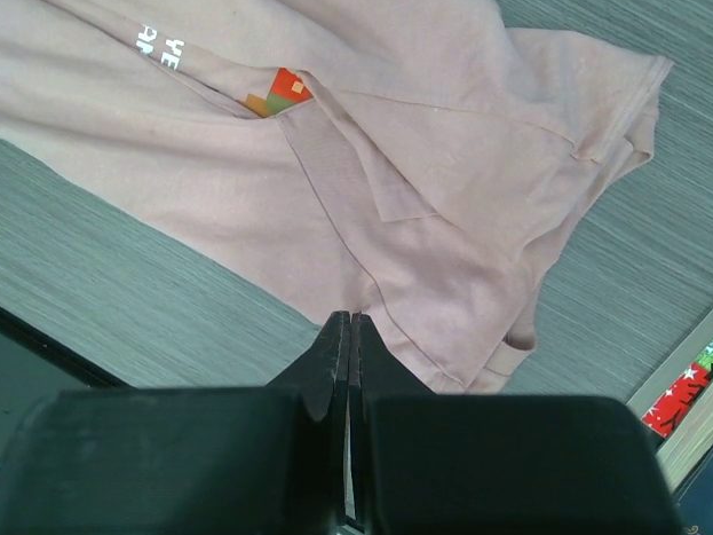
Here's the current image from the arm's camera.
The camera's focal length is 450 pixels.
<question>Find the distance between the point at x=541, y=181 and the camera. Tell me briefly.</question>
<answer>Somewhere near 256 mm.</answer>
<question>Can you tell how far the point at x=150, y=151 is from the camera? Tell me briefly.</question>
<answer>Estimated at 313 mm.</answer>
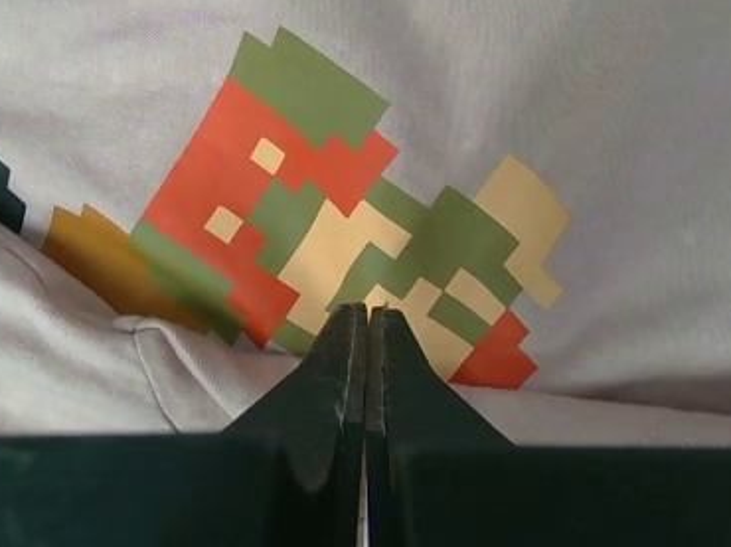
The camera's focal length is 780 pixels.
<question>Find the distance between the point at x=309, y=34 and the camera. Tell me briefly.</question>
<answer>Somewhere near 163 mm.</answer>
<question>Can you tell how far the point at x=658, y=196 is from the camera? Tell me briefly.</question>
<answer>Estimated at 155 mm.</answer>
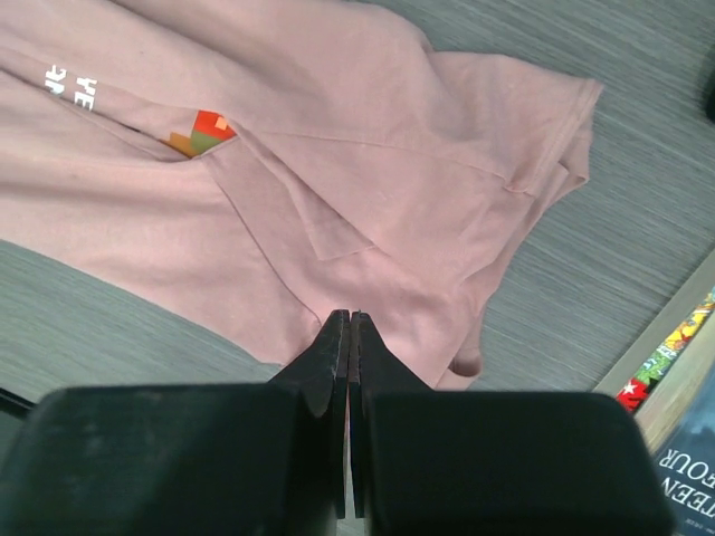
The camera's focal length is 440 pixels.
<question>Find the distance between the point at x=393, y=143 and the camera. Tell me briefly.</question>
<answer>Somewhere near 251 mm.</answer>
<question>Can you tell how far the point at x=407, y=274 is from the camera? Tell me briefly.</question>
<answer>Estimated at 292 mm.</answer>
